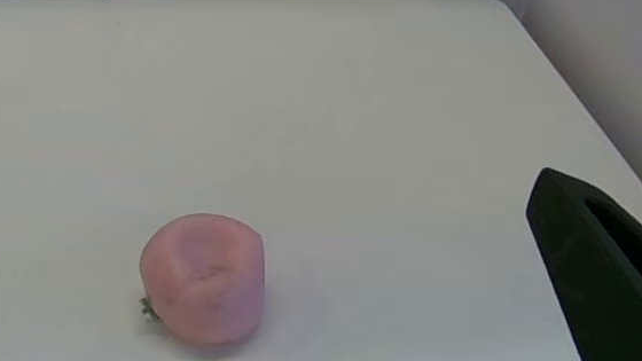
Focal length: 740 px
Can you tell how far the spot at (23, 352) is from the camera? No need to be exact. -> Approximately 34 centimetres.
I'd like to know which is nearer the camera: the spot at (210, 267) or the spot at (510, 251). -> The spot at (210, 267).
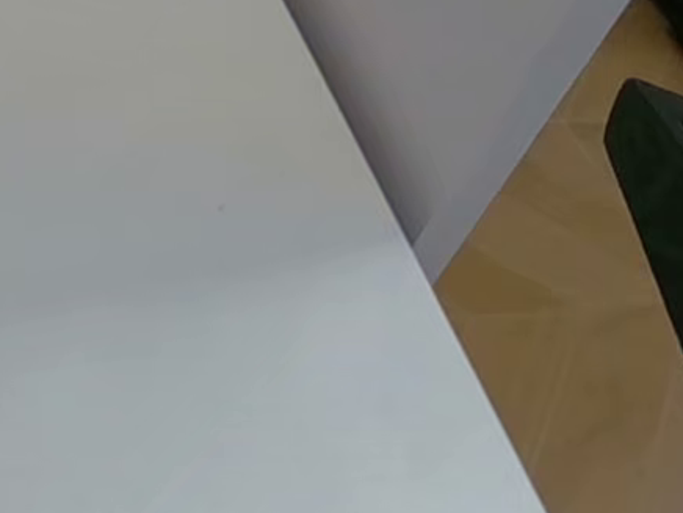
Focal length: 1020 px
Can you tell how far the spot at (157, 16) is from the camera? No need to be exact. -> Approximately 56 centimetres.
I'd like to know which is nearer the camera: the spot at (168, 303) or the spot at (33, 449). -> The spot at (33, 449).
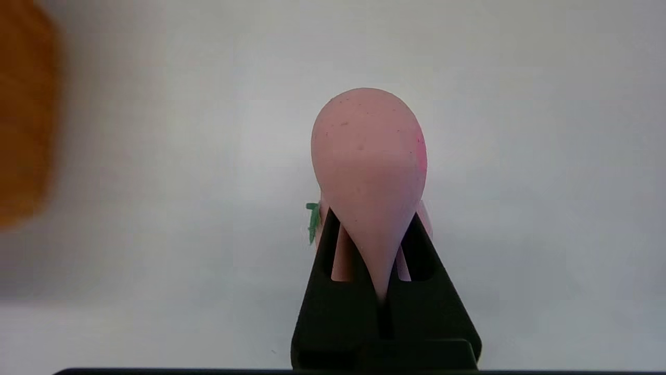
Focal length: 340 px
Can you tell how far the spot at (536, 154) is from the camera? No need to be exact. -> Approximately 24 centimetres.
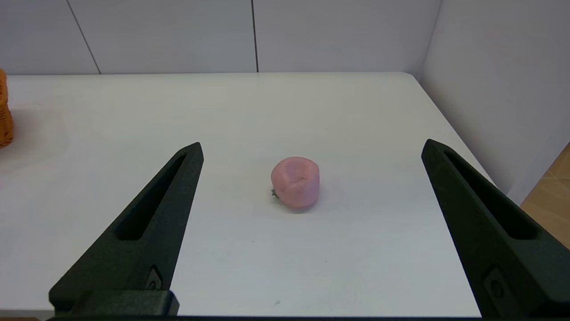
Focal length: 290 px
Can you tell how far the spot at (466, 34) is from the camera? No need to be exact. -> Approximately 51 centimetres.
